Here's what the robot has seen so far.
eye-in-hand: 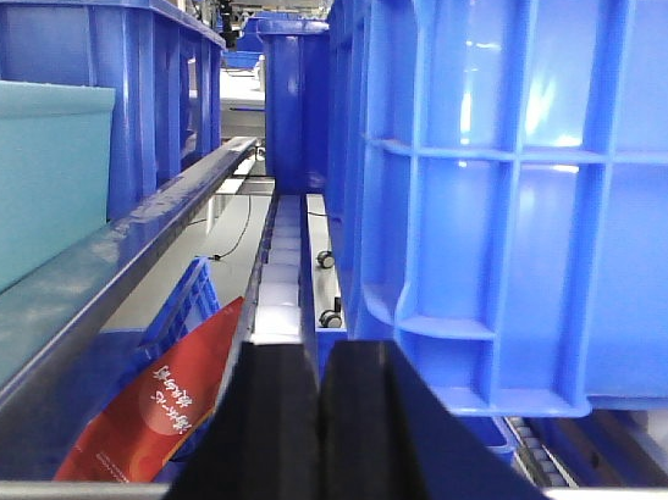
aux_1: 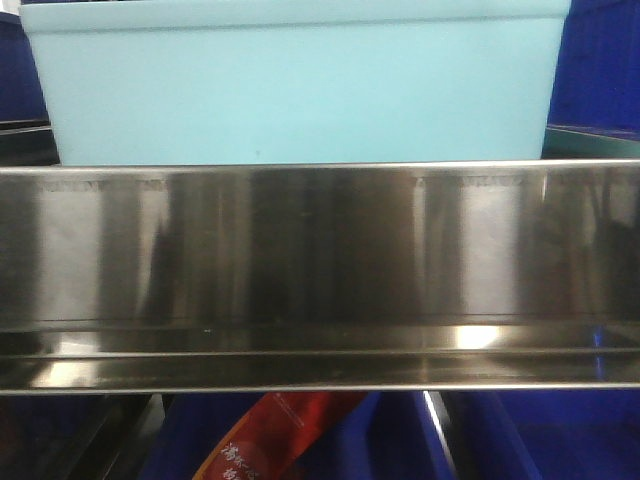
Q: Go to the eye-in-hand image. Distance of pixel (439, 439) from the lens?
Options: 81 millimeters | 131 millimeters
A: 81 millimeters
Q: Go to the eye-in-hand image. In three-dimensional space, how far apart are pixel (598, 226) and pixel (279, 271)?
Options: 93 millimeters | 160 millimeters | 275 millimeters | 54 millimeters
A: 275 millimeters
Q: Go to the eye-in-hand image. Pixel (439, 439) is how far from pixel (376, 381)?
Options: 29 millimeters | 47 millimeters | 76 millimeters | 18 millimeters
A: 18 millimeters
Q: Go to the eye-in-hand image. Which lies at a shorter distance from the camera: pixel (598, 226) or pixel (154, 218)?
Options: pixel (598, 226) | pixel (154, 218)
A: pixel (598, 226)
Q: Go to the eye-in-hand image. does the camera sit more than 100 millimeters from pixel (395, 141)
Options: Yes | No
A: Yes
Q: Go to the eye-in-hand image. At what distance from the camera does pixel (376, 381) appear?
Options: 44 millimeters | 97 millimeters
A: 97 millimeters
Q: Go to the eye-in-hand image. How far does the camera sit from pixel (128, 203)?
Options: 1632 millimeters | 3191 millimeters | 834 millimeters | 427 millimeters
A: 427 millimeters
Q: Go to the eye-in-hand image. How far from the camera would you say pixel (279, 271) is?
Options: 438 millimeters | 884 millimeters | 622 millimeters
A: 438 millimeters
